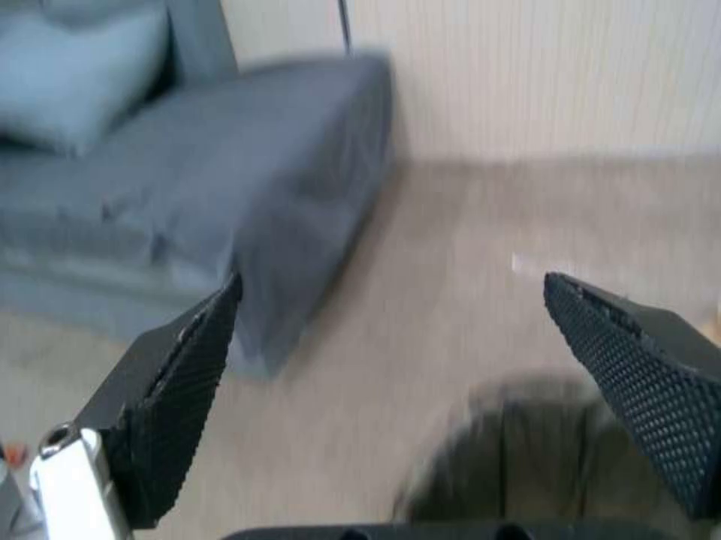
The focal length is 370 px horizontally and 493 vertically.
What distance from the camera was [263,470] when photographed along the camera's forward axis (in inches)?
23.58

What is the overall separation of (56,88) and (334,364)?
3.024 feet

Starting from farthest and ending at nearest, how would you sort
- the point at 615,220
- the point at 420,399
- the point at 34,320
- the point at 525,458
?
the point at 34,320 → the point at 615,220 → the point at 420,399 → the point at 525,458

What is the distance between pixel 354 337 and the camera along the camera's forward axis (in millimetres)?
766

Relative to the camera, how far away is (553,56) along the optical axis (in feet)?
3.145

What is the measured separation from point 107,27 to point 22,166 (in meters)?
0.406

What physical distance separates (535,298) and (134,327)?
83.7cm

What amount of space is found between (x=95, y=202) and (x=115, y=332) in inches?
12.29

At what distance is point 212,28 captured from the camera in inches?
46.14

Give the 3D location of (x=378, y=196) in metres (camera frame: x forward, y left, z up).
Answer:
(1.122, -0.058, 0.183)

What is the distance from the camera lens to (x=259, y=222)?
57.2 cm

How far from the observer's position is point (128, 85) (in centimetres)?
104.3

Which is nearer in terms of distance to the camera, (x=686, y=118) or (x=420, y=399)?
(x=420, y=399)

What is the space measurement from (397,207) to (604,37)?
0.597m

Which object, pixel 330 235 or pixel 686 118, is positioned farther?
pixel 686 118

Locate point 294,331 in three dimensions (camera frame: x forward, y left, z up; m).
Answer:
(0.702, 0.124, -0.079)

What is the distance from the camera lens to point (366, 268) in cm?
90.8

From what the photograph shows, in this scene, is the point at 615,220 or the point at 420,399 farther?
the point at 615,220

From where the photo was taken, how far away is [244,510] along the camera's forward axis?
55.5 cm

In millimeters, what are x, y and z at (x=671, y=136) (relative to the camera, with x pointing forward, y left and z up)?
(951, -809, 275)

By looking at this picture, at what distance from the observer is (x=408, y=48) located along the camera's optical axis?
3.525 ft

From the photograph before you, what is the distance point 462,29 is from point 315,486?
3.061 feet

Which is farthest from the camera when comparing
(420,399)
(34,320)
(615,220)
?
(34,320)
